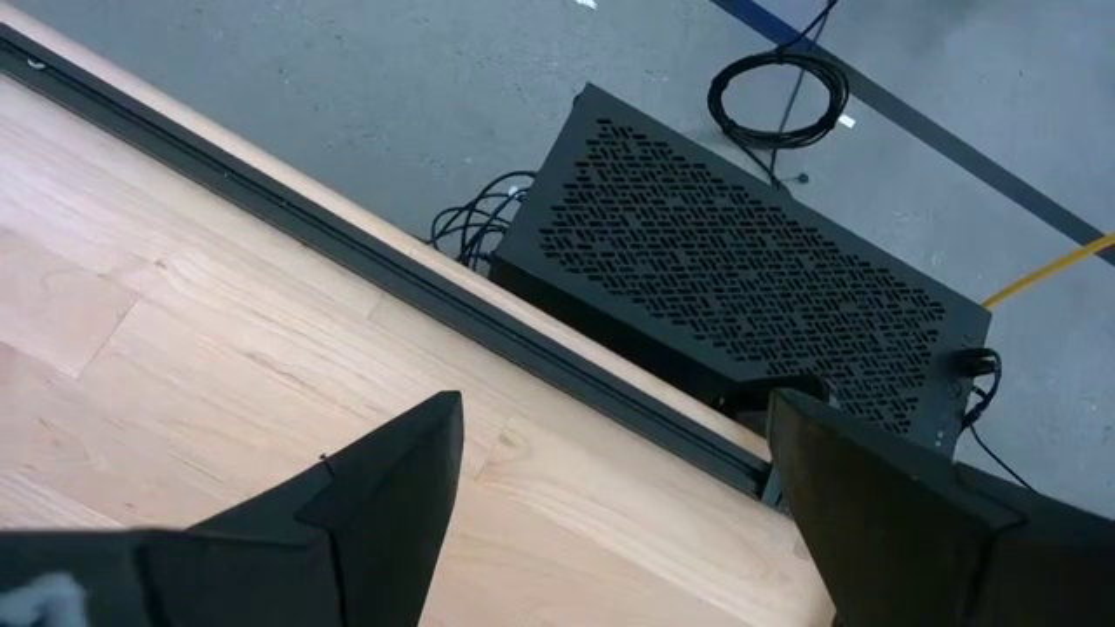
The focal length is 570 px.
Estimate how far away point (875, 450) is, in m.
0.077
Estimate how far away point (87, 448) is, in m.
0.269
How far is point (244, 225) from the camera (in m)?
0.298
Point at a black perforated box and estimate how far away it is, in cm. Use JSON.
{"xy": [664, 253], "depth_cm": 65.0}
